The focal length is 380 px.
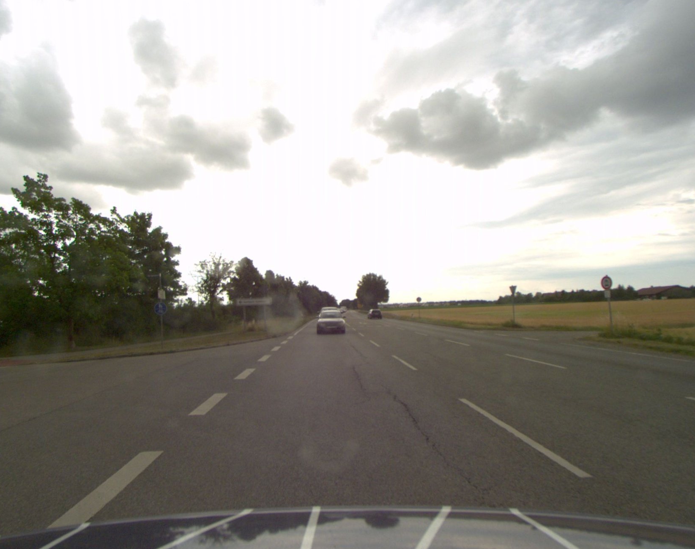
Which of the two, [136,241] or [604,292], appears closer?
[604,292]

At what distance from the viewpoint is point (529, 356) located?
12532 mm

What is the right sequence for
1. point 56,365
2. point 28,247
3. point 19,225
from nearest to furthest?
point 56,365
point 19,225
point 28,247

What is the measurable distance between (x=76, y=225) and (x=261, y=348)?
630 inches

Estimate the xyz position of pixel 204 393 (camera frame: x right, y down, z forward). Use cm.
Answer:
(-298, 246, 753)

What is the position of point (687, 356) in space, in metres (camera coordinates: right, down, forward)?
(10.41, 2.58, 12.57)

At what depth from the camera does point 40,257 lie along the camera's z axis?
70.1 feet

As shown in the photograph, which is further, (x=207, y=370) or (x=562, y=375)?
(x=207, y=370)

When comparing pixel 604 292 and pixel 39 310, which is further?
pixel 39 310

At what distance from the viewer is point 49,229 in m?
21.0

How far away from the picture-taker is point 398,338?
2029cm

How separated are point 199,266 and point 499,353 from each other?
1361 inches

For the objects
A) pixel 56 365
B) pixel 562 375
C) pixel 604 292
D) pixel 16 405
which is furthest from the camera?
pixel 604 292

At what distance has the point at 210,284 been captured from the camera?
4079cm

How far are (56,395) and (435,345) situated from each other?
523 inches

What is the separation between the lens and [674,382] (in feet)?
27.0

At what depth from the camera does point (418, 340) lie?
1884cm

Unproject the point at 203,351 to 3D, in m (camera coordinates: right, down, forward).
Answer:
(-6.36, 3.40, 16.21)

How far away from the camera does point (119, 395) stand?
24.9ft

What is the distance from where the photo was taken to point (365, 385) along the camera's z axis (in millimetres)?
8051

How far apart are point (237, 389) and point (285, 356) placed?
5.38 m

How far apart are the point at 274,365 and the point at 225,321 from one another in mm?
32987

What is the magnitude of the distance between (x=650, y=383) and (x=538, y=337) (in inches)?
492
